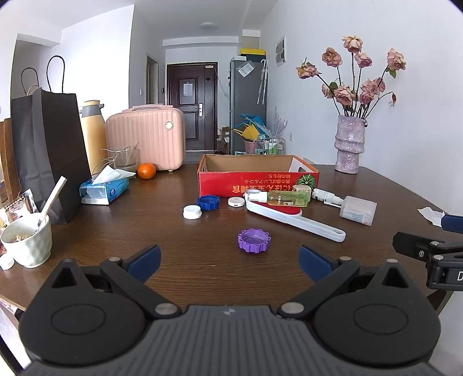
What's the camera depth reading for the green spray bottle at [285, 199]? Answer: It's roughly 443 mm from the lens.
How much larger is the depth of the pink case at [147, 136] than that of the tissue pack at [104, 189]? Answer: 230 mm.
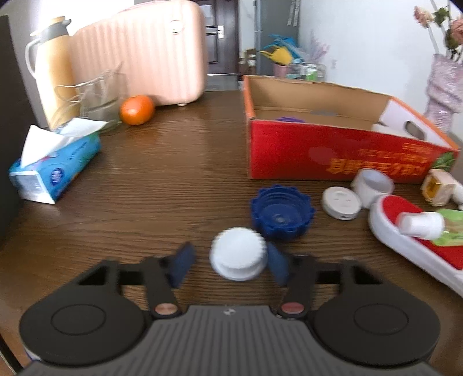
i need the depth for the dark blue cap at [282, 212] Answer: It's about 187 mm away.
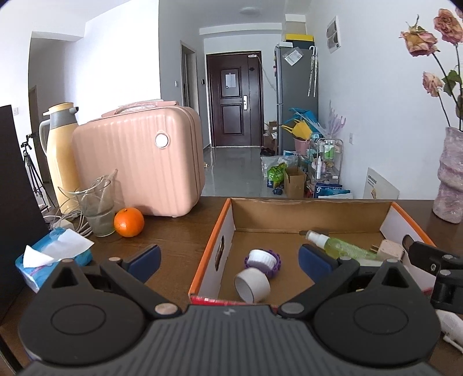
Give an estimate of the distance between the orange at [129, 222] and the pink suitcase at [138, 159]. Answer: Around 127 mm.
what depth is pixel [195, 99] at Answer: It's 3730 mm away.
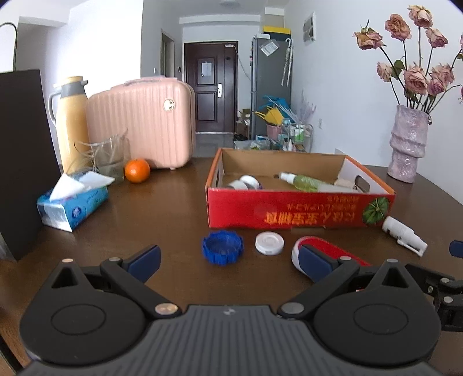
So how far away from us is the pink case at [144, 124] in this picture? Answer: Roughly 504 mm from the viewpoint.
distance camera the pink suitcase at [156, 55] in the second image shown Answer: It's about 343 mm away.
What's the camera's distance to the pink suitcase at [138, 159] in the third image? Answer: Maybe 408 mm.
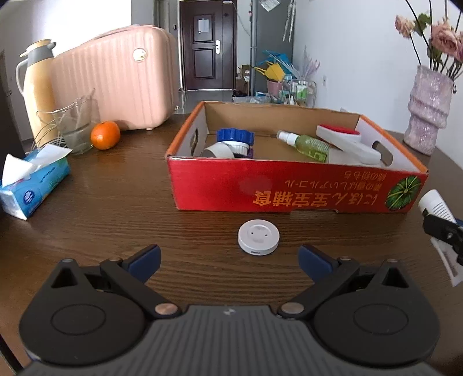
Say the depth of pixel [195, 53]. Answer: Approximately 3858 mm.
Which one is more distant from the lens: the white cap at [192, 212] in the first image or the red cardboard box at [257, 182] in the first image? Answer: The red cardboard box, by depth.
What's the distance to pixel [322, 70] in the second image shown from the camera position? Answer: 1655 mm from the camera.
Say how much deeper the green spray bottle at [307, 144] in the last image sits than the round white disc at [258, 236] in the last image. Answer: It's 134 mm farther away.
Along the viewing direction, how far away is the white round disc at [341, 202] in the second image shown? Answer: Maybe 195 mm.
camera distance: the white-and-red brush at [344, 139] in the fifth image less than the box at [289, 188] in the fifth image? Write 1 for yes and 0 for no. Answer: 0
